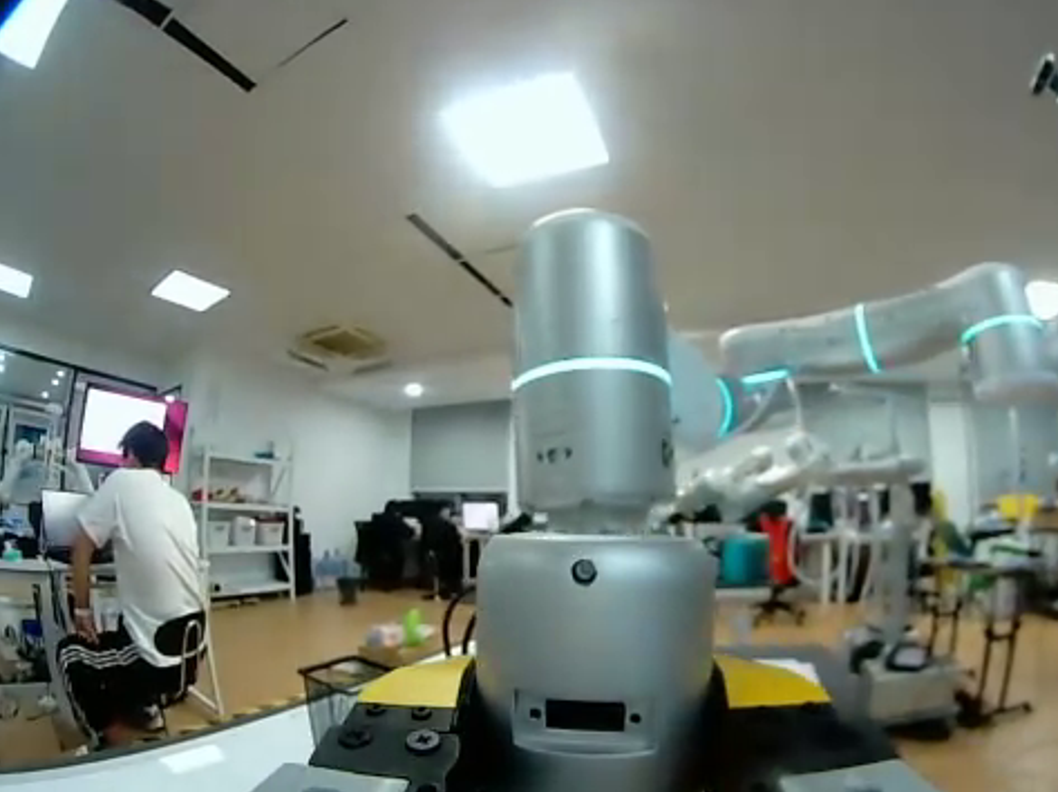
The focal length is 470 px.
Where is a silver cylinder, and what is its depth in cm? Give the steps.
Pixel: (593, 361)
Endpoints: (514, 371), (668, 366)
Size in pixels = √((668 − 514)² + (371 − 366)²) = 154 px
Real size ≈ 9.2 cm
Depth = focal length × real size ÷ size in pixels = 470 × 9.2 ÷ 154 = 28.1 cm
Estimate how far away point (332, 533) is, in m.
4.94
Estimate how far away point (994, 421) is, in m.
3.54
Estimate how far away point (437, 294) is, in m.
3.26
